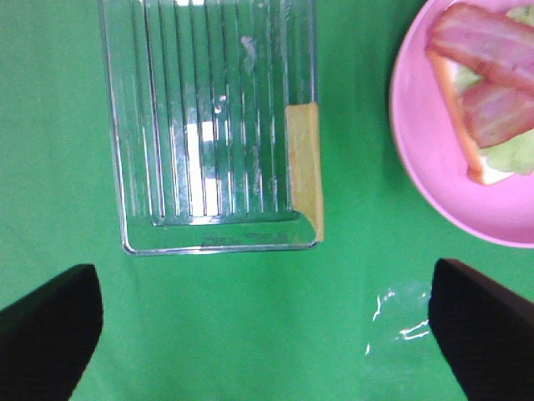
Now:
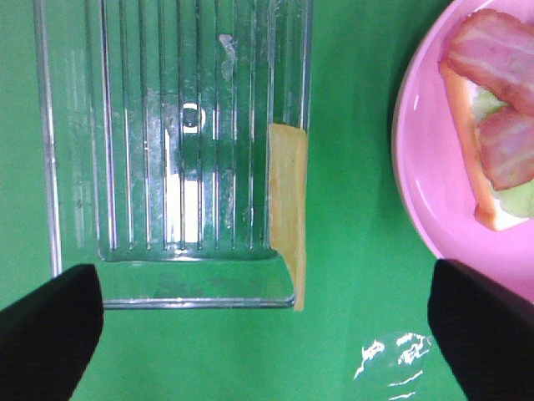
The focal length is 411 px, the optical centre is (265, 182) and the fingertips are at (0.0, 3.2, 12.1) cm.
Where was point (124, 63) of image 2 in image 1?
[166, 64]
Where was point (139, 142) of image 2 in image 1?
[180, 127]
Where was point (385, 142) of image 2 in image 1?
[384, 117]
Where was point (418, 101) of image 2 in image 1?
[409, 79]
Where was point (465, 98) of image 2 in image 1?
[449, 75]
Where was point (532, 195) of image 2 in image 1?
[513, 153]
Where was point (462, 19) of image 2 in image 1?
[440, 12]
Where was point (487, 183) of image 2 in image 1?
[473, 143]
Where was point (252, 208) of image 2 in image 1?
[275, 177]
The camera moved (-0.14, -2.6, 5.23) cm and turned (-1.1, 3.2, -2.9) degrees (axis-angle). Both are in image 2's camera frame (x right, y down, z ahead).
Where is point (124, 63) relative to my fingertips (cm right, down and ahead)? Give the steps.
In image 1: (166, 64)
Lens distortion: small
Corrected for the turn = (166, 64) rotated by (1.1, -3.2, 2.9) degrees = (147, 48)
Disparity in x = 147 - 124 = 23 px
Pixels from centre = 147 - 265 = -118 px
Depth = (focal length · move right - pixels from centre · move ahead) / disparity = (411 · (-0.14) - (-118) · 5.23) / 23 = (-57.54 - (-617.14)) / 23 = 559.6 / 23 = 24.3 cm
Right of the camera ≈ -8.2 cm
Down from the camera ≈ -6.9 cm
Offset = (right, down, depth) - fingertips = (-8.2, -6.9, 24.3) - (0.0, 3.2, 12.1) = (-8.2, -10.1, 12.2) cm
Between the fingers? no
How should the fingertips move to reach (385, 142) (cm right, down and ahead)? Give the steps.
In image 1: (384, 117)
Lens distortion: small
Corrected for the turn = (384, 117) rotated by (1.1, -3.2, 2.9) degrees = (363, 115)
Disparity in y = 115 - 142 = -27 px
Pixels from centre = 115 - 182 = -67 px
Depth = (focal length · move down - pixels from centre · move ahead) / disparity = (411 · (-2.6) - (-67) · 5.23) / (-27) = (-1068.6 - (-350.41)) / (-27) = -718.19 / (-27) = 26.6 cm
Right of the camera = (x - centre x) · depth / focal length = (385 - 265) · 26.6 / 411 = 7.8 cm
Down from the camera = (y - centre y) · depth / focal length = (142 - 182) · 26.6 / 411 = -2.6 cm
Offset = (right, down, depth) - fingertips = (7.8, -2.6, 26.6) - (0.0, 3.2, 12.1) = (7.8, -5.8, 14.5) cm
Between the fingers? no
